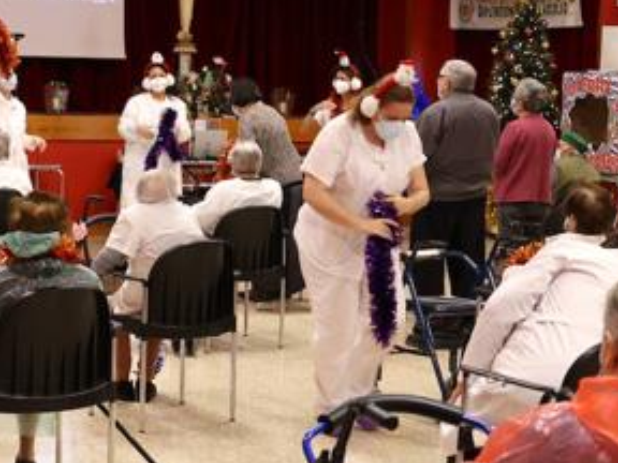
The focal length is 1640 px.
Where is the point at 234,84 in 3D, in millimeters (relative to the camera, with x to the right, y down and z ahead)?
(-429, -850, 9520)

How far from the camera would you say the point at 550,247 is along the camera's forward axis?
471 centimetres

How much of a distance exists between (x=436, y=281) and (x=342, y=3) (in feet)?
26.8

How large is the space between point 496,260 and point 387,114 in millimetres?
3026

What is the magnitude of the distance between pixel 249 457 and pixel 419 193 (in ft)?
4.00

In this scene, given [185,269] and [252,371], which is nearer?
[185,269]

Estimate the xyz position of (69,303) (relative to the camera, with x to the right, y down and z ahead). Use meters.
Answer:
(-0.72, 0.22, 4.94)

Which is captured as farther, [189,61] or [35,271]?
[189,61]

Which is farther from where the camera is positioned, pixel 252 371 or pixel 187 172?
pixel 187 172

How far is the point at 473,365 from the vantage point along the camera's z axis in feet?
15.1

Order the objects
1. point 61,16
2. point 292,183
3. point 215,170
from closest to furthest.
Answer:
point 292,183
point 215,170
point 61,16

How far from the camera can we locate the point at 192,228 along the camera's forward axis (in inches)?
264

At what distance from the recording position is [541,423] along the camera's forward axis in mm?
2794

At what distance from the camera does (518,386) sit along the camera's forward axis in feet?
14.6

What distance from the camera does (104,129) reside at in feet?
42.6

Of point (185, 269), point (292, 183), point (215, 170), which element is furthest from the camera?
point (215, 170)

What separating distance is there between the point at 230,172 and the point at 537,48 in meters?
5.59

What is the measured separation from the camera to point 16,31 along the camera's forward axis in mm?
13407

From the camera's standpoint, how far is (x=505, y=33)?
46.0ft

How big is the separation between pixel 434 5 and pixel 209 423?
31.2 ft

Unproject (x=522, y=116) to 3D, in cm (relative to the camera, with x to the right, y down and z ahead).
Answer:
(115, -62, 900)

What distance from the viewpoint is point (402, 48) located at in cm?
1590

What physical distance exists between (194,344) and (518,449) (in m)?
5.57
